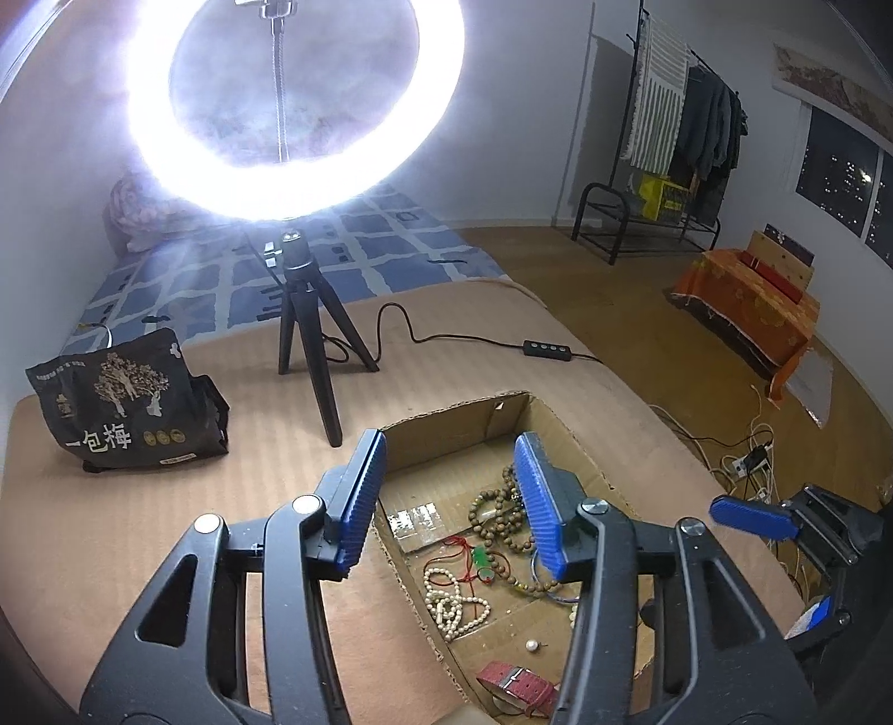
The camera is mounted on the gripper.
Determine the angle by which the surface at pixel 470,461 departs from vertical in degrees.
~89°
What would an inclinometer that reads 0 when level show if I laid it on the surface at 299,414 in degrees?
~0°
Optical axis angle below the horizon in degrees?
~40°
